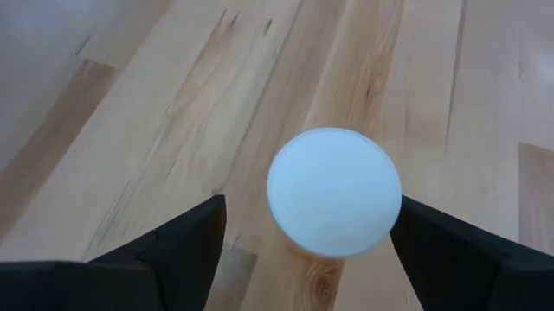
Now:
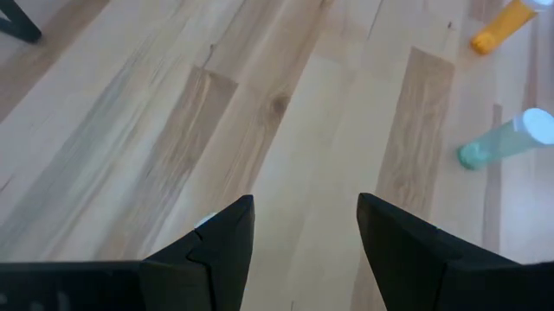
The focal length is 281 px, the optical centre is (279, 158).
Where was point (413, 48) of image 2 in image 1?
[522, 145]
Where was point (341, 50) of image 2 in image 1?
[409, 169]
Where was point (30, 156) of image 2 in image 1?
out of view
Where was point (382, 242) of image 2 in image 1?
on the gripper
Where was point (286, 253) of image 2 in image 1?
out of view
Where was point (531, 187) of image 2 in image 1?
out of view
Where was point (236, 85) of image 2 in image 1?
[254, 260]
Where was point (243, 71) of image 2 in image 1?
[263, 232]
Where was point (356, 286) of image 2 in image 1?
out of view
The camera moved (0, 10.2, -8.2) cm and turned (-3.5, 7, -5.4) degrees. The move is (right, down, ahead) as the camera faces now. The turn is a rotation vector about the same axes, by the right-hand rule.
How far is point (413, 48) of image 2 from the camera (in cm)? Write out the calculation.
Same point in image 1: (522, 145)
Lens distortion: small
Without the rotation = (522, 145) rotated by (3.5, -7, 5.4) degrees = (469, 149)
Shift in y = 149 - 48 = 101 px
Pixels from centre = 149 - 158 = -9 px
Depth = (focal length * move down - pixels from centre * move ahead) / shift = (281 * 10.2 - (-9) * (-8.2)) / 101 = (2866.2 - 73.8) / 101 = 2792.4 / 101 = 27.6 cm
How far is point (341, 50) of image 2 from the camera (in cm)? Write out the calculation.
Same point in image 1: (409, 169)
Lens distortion: small
Without the rotation = (409, 169) rotated by (3.5, -7, 5.4) degrees = (369, 162)
Shift in y = 162 - 50 = 112 px
Pixels from centre = 162 - 158 = 4 px
Depth = (focal length * move down - pixels from centre * move ahead) / shift = (281 * 10.2 - 4 * (-8.2)) / 112 = (2866.2 - (-32.8)) / 112 = 2899 / 112 = 25.9 cm
